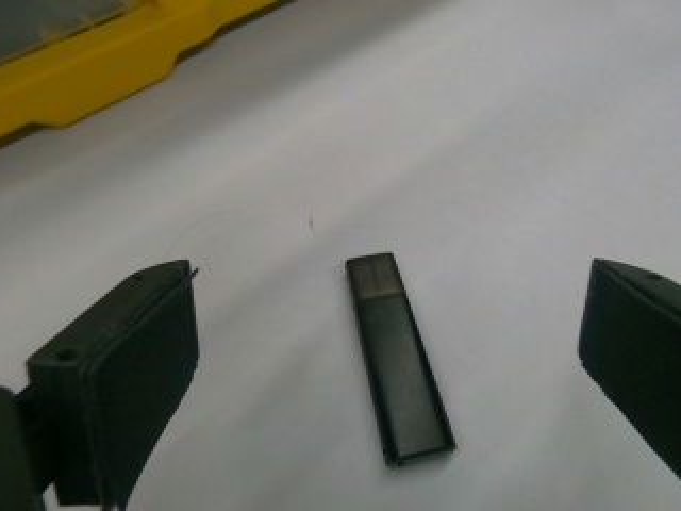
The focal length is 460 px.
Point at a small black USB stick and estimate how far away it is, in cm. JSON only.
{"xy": [399, 356], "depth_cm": 12.8}
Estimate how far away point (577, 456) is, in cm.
12.2
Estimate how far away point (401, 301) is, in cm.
13.8
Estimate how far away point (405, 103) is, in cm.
19.6
